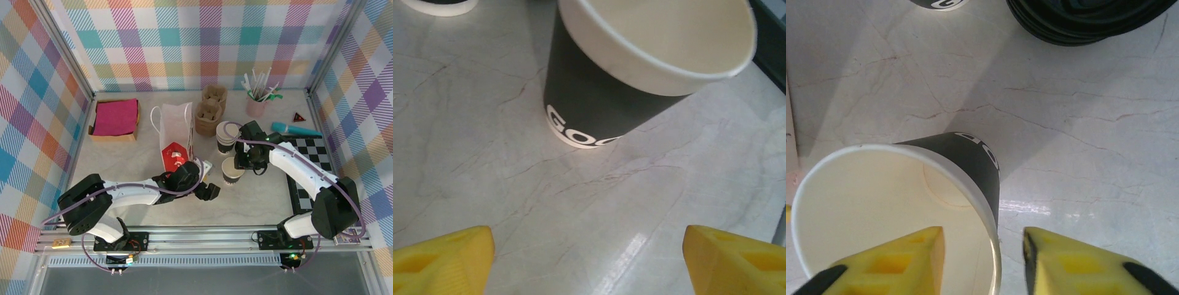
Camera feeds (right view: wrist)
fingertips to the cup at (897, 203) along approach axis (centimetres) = 5.5
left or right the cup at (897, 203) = left
